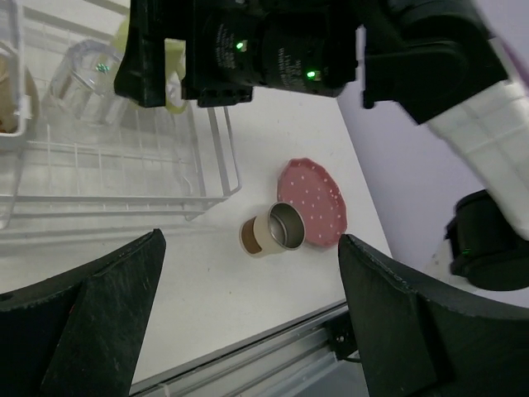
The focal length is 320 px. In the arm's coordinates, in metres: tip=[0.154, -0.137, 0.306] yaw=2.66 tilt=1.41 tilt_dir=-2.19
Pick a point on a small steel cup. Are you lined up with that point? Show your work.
Small steel cup: pixel (283, 233)
Where the gripper would land, going straight down: (81, 311)
Offset right in the picture ~ 0.268 m
Offset up in the picture ~ 0.150 m
Picture right, in the arm's axes = (cos(yaw), sin(yaw)) = (cos(2.66), sin(2.66)) = (-0.886, 0.463)
Picture up, in the arm's axes = (-sin(yaw), cos(yaw)) = (-0.463, -0.886)
Move = offset right * picture right + offset up * picture up = 0.268 * (-0.886, 0.463) + 0.150 * (-0.463, -0.886) = (-0.307, -0.009) m
New position = tip + move = (0.154, -0.137) + (-0.307, -0.009) = (-0.153, -0.146) m
Length of the move = sqrt((-0.307)**2 + (-0.009)**2) = 0.307 m
Lined up (within 0.02 m)? 0.307 >= 0.02, so no
